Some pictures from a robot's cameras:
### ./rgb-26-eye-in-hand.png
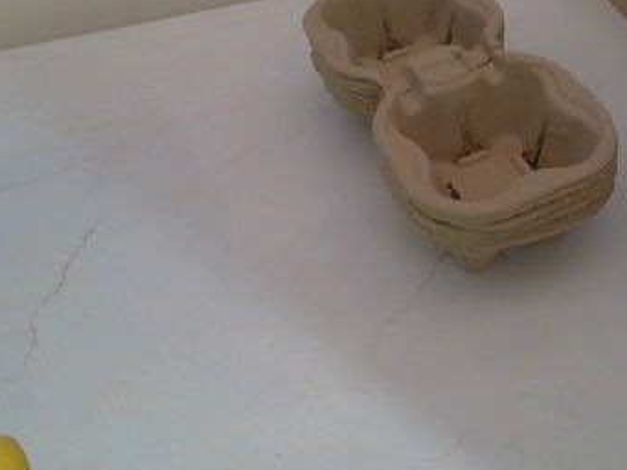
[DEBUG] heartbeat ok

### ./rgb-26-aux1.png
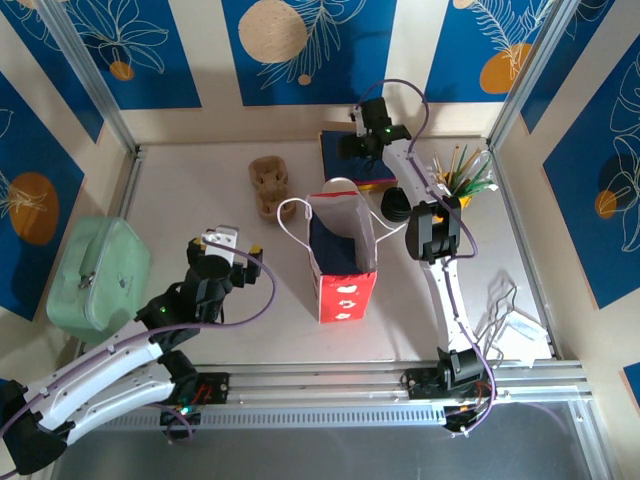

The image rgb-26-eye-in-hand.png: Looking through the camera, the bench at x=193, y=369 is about 36 cm away.
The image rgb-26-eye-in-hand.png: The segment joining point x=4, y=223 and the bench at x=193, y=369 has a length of 18 cm.
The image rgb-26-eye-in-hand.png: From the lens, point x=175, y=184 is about 45 cm away.
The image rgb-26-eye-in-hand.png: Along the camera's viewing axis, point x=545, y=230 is 32 cm out.
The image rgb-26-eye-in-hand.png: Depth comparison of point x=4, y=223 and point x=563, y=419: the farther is point x=4, y=223.
